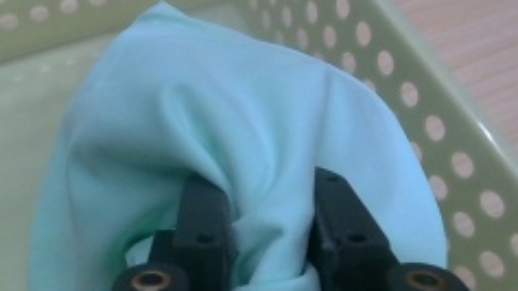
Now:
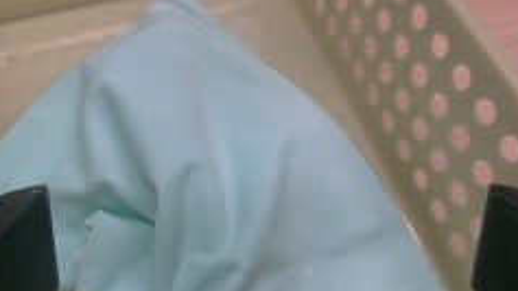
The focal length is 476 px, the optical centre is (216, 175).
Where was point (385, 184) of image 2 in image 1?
hidden
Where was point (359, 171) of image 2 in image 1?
hidden
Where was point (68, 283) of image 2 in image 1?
out of view
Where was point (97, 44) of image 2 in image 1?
[48, 98]
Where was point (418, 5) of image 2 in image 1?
[384, 51]
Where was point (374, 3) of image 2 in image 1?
[337, 44]
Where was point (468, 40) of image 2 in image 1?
[440, 92]
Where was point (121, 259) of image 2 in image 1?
out of view
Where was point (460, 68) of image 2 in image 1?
[433, 119]
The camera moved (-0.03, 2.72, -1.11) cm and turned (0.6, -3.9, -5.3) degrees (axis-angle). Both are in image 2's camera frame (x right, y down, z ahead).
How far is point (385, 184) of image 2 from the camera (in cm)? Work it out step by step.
In image 1: hidden, so can't triangulate
Depth: about 21.5 cm
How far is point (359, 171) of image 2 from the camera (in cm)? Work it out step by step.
In image 1: hidden, so can't triangulate
Depth: about 19.7 cm
